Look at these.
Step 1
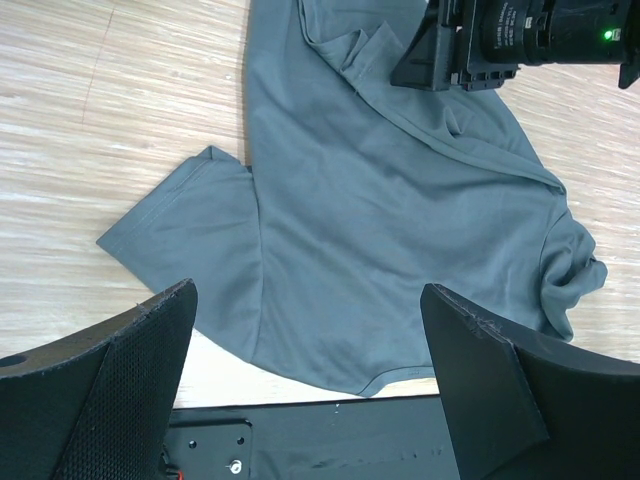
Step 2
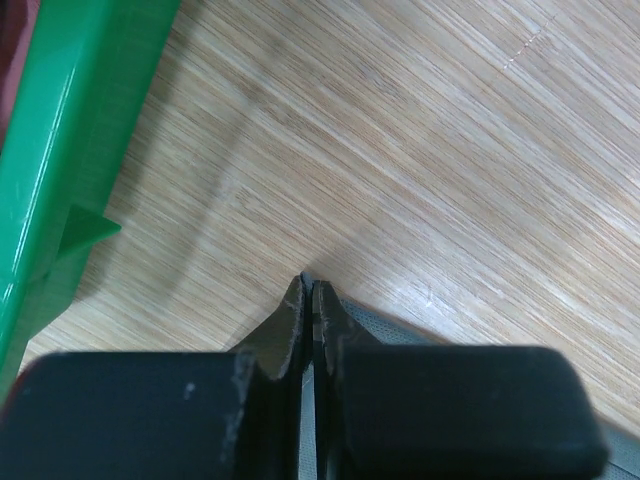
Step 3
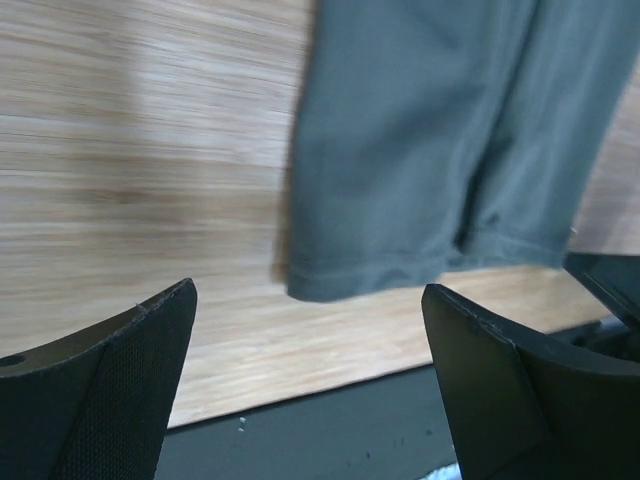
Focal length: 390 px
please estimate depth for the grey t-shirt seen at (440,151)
19.8 centimetres.
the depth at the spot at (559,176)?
26.3 centimetres.
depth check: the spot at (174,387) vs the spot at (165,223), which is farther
The spot at (165,223).
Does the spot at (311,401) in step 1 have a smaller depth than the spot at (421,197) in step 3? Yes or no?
No.
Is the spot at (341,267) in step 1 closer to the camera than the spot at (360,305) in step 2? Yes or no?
No.
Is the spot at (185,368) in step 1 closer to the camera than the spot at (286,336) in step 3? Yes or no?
No.
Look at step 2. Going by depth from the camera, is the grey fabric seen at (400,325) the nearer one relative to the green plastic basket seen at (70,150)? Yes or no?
No.
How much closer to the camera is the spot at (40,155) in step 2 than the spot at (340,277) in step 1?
31.2 centimetres.
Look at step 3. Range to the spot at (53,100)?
12.4 centimetres.
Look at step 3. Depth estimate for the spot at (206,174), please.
15.5 centimetres.
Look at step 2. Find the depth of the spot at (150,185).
14.4 centimetres.
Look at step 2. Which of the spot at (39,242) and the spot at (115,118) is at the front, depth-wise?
The spot at (39,242).
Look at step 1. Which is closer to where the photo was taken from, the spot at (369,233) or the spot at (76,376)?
The spot at (76,376).
